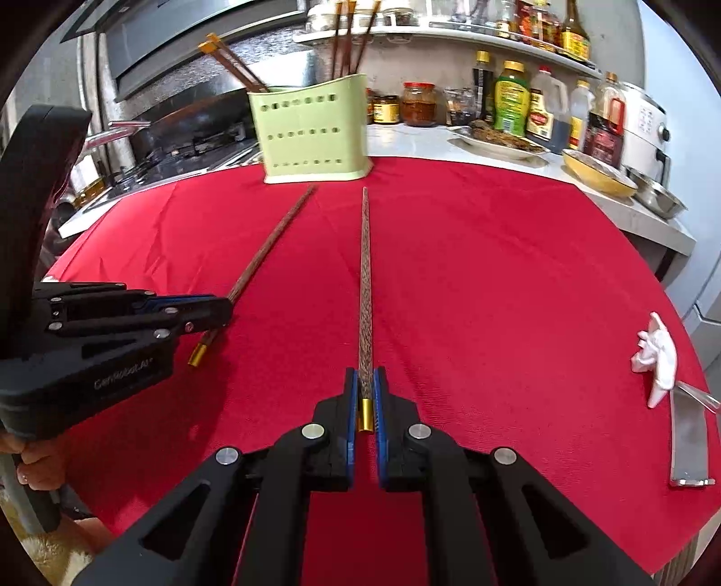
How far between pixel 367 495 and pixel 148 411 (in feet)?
0.442

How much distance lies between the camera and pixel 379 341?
0.153m

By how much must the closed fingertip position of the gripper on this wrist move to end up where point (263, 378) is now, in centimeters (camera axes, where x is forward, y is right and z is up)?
(1.0, -5.5, -0.1)

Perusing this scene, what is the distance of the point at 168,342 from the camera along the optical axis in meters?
0.101

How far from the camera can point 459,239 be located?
21.7 centimetres

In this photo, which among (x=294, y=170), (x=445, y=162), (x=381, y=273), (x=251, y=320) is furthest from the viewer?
(x=445, y=162)

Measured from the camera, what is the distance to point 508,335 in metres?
0.149

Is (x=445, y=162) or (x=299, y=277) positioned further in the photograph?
(x=445, y=162)

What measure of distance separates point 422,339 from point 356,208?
0.166 m

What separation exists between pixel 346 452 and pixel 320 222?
218 millimetres

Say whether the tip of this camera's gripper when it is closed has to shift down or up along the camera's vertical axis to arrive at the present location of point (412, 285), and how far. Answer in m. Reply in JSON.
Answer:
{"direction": "up", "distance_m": 0.052}

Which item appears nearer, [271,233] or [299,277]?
[299,277]

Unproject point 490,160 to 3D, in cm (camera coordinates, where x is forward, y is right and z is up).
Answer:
(40.5, 22.3, 26.2)

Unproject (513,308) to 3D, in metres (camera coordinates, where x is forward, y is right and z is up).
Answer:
(0.163, 0.098, 0.000)

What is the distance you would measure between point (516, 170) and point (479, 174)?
9.5 cm

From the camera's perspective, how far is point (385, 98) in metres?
0.605

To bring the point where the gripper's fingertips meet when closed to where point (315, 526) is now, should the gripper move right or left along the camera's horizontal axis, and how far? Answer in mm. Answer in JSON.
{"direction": "left", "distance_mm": 21}

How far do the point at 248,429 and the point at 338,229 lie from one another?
0.177 meters

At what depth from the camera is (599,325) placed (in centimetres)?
14.6

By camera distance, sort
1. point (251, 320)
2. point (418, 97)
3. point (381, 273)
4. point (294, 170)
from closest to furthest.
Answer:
point (251, 320) < point (381, 273) < point (294, 170) < point (418, 97)

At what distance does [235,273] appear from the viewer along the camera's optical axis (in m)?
0.203

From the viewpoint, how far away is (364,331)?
0.156 meters

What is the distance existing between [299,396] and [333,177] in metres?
0.280

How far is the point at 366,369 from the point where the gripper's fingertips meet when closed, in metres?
0.011

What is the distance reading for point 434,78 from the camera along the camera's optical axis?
56.7 cm

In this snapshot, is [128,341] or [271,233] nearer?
[128,341]

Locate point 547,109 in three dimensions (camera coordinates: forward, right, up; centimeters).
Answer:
(47.0, 48.9, 52.9)
